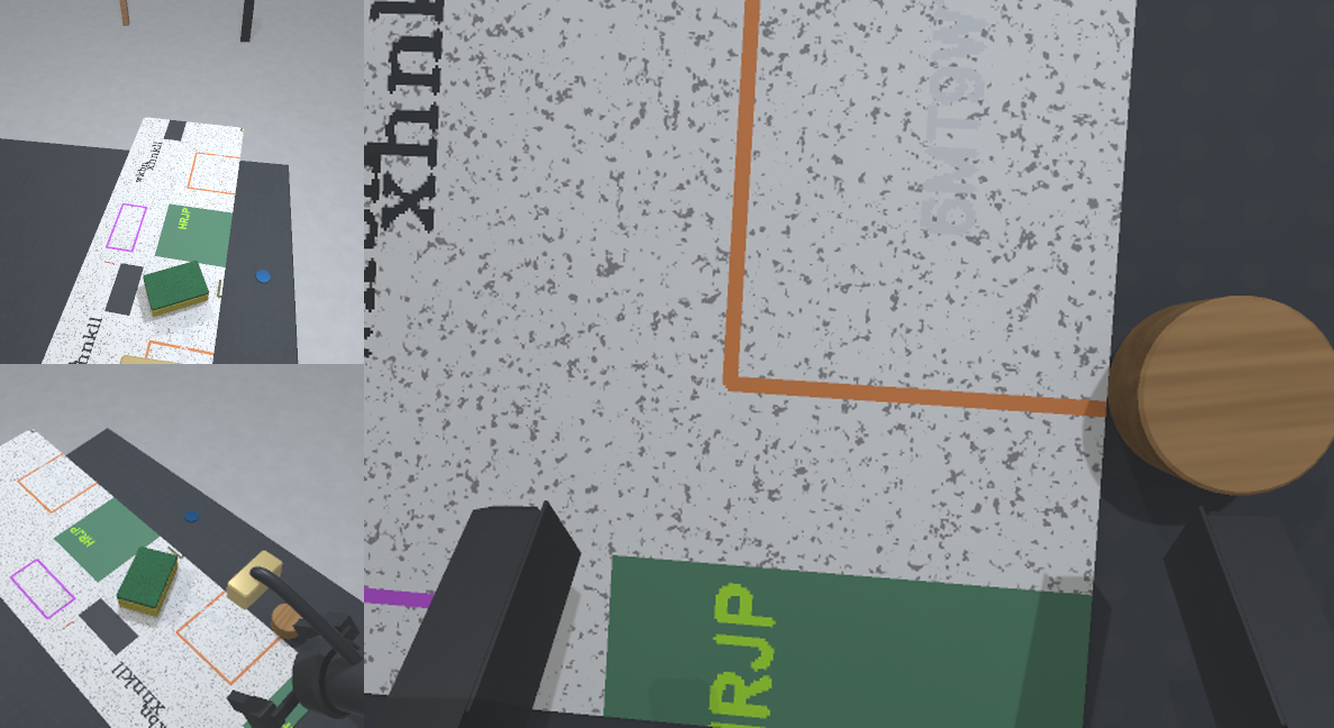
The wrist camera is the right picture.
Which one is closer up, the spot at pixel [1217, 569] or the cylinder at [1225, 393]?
spot at pixel [1217, 569]

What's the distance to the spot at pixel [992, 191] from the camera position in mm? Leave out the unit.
159

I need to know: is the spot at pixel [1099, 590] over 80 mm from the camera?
Yep

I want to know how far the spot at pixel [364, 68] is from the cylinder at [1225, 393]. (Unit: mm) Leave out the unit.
213

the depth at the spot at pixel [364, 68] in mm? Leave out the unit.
167

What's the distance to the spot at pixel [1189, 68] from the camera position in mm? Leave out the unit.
157

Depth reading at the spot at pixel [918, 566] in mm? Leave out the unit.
162

